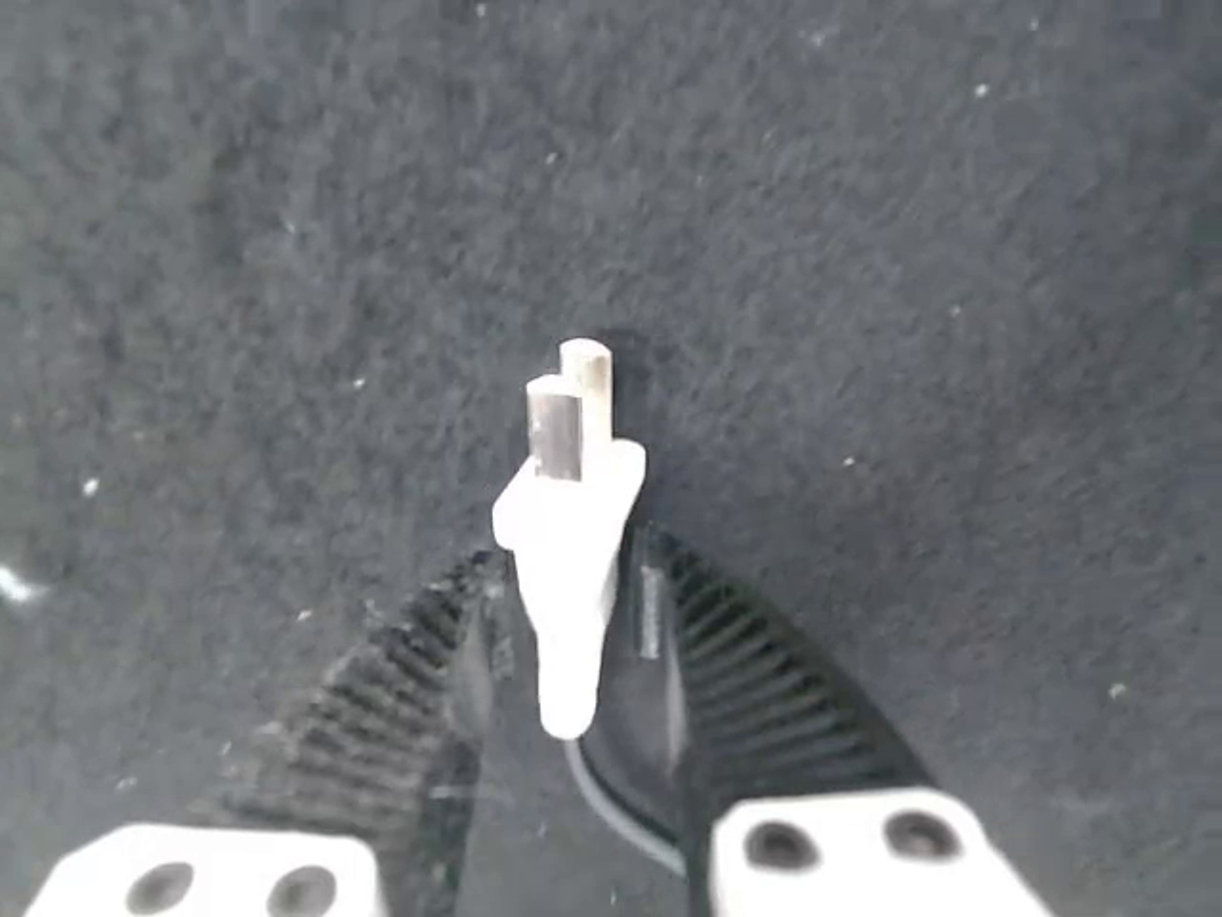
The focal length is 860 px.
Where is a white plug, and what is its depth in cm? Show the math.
Pixel: (571, 478)
Edges: (494, 522), (617, 548)
Size in the image = sqrt((617 - 494)^2 + (548 - 522)^2) = 126 px
Actual size ≈ 1.6 cm
Depth = focal length * actual size / size in the image = 860 * 1.6 / 126 = 10.9 cm
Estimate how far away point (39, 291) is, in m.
0.106
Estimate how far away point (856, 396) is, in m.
0.115
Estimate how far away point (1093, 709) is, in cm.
13.4
